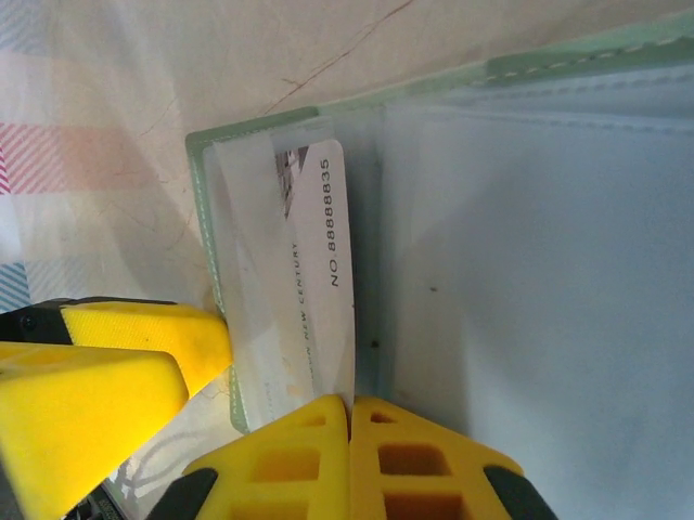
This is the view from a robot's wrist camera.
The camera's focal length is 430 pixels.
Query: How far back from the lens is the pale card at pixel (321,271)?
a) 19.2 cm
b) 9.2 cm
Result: b
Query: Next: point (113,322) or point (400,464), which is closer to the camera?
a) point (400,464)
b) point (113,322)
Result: a
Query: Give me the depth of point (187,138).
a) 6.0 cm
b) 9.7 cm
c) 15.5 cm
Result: c
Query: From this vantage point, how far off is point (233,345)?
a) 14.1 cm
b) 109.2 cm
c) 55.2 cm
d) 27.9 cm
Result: a
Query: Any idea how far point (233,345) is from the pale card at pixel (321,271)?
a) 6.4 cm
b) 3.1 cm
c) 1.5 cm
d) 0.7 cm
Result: a
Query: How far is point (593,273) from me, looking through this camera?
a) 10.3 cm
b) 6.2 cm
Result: b
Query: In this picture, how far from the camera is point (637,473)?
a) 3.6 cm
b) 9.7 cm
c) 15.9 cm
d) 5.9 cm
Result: d
